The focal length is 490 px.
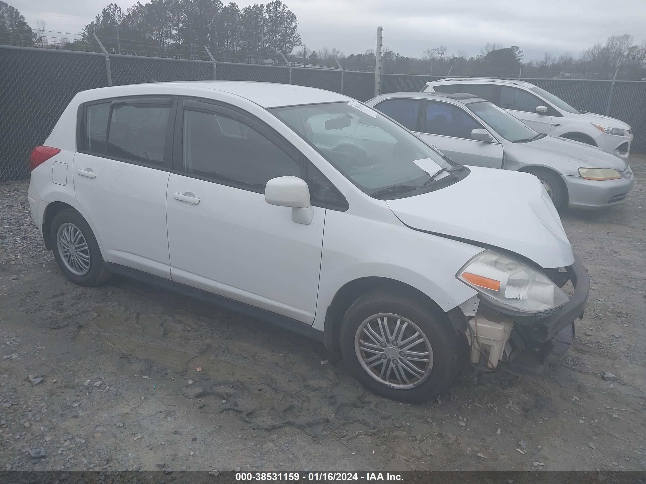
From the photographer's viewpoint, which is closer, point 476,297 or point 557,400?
point 476,297

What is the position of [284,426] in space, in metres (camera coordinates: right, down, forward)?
(-0.23, 1.09, 2.88)

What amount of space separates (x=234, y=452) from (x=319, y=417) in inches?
21.8

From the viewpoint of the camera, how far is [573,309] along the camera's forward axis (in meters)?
2.81

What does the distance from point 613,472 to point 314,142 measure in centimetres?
255

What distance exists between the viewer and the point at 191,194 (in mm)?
3508

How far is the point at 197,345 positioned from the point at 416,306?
1.80 meters

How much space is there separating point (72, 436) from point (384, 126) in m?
3.09

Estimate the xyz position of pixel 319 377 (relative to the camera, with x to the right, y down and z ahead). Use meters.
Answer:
(-0.03, 0.93, 3.35)

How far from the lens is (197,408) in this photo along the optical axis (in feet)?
9.88

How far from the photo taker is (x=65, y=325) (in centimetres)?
395

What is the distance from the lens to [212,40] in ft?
100

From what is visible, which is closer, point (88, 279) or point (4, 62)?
point (88, 279)

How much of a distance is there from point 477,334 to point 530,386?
916mm

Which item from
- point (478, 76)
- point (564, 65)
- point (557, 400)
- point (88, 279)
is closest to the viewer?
point (557, 400)

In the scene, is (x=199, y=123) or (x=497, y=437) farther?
(x=199, y=123)

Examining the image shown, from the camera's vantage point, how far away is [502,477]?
2533mm

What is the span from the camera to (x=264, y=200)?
3236 millimetres

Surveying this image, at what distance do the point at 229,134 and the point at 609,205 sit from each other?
6102 mm

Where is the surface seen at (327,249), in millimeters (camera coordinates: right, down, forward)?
(27, 47, 3010)

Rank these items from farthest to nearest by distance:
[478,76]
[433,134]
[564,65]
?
1. [564,65]
2. [478,76]
3. [433,134]

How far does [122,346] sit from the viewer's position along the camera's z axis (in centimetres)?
368

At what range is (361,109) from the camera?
4.09 metres
